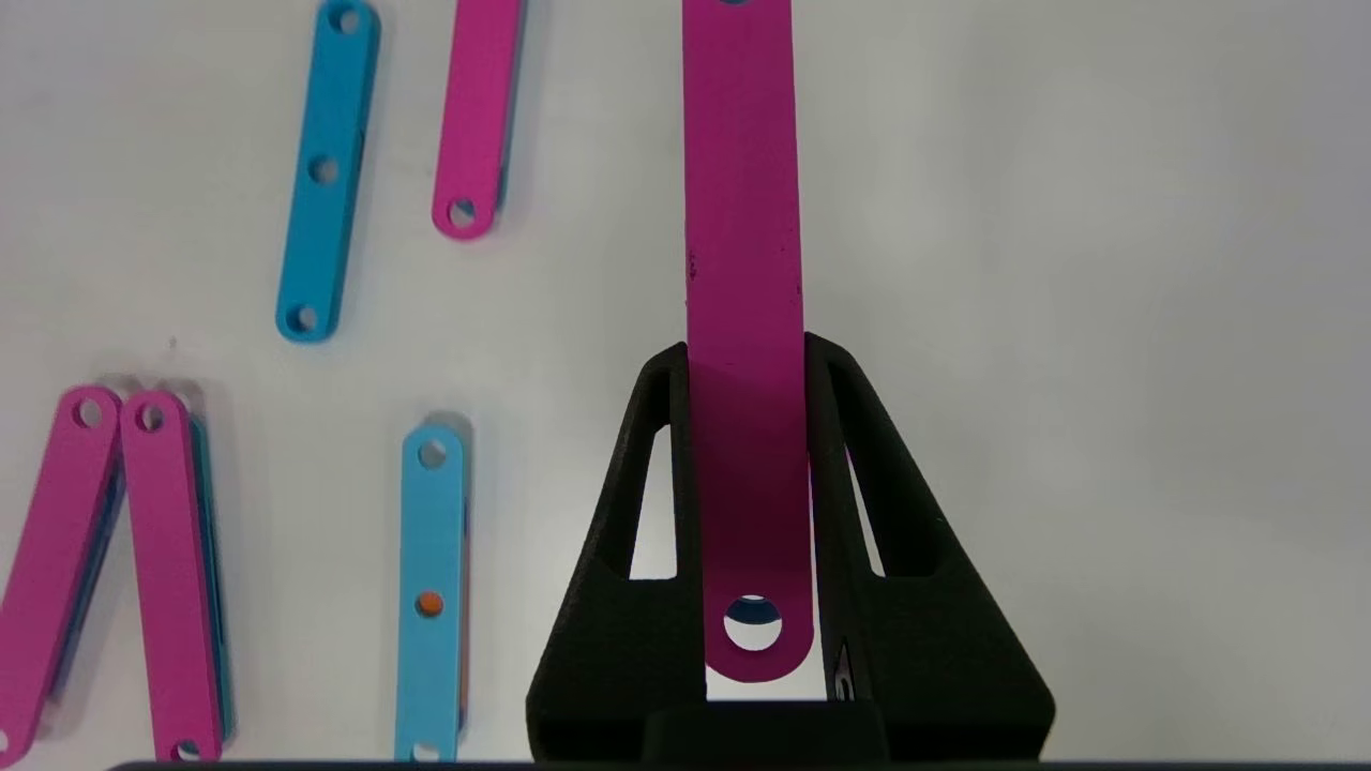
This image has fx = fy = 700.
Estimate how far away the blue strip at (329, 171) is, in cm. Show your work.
True size ≈ 2.0 cm
Endpoints: (297, 167), (358, 175)
Apparent size = √((358 - 297)² + (175 - 167)²) = 62 px
Depth = focal length · true size / apparent size = 700 · 2.0 / 62 = 22.6 cm
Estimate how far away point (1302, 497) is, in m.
0.252
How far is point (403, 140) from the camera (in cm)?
24.1
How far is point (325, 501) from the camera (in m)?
0.241
